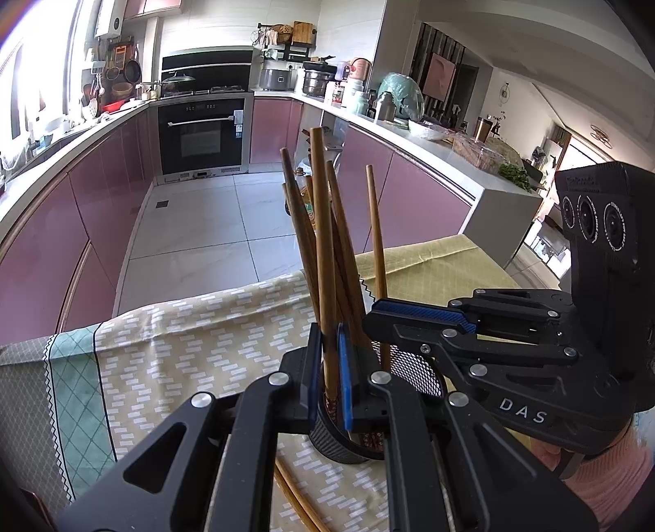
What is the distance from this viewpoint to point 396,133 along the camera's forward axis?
0.861 m

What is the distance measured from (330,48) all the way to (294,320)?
2.445m

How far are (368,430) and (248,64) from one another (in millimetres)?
2698

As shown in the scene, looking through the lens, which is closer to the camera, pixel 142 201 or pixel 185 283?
pixel 185 283

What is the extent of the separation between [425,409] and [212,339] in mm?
227

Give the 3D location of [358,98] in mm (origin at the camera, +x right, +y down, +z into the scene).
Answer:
(167, -936, 1192)

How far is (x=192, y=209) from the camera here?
1643 mm

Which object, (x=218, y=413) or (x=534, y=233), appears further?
(x=534, y=233)

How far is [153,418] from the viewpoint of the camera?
15.7 cm

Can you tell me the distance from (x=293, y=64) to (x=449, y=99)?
2499 mm

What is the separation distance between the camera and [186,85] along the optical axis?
1508 mm

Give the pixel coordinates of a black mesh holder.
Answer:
[414, 370]

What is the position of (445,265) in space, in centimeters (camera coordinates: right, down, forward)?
(20.0, 0.1, 40.2)

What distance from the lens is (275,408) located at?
2.70 inches

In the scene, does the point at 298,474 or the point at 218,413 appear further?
the point at 298,474

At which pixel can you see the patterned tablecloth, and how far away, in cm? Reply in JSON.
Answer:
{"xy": [184, 352], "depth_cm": 21.4}

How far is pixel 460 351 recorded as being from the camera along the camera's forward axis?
0.091 m

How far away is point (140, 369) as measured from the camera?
0.183 metres

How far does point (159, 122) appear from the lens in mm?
1470
